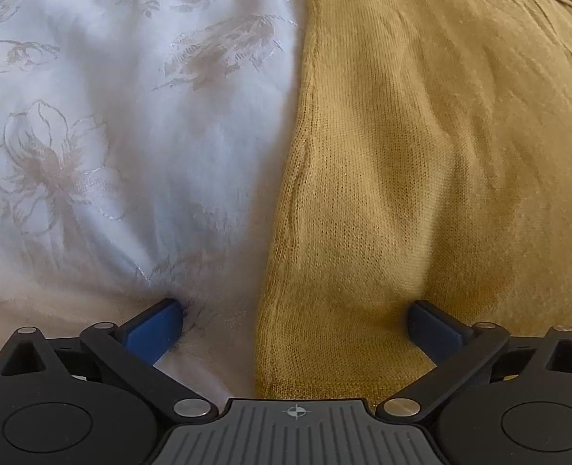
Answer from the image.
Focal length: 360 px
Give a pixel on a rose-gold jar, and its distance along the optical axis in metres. Not in view.
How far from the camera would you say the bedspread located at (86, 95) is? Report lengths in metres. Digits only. 0.117
